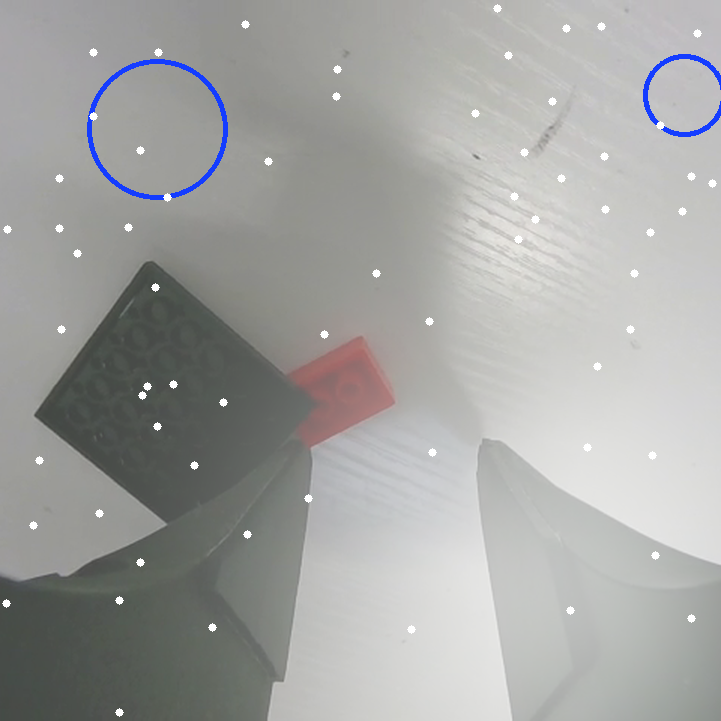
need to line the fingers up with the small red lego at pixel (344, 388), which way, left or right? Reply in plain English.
That's left.
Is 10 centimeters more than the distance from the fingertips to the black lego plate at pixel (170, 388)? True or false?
true
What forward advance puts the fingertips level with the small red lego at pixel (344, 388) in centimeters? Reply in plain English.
Approximately 0.6 centimeters.
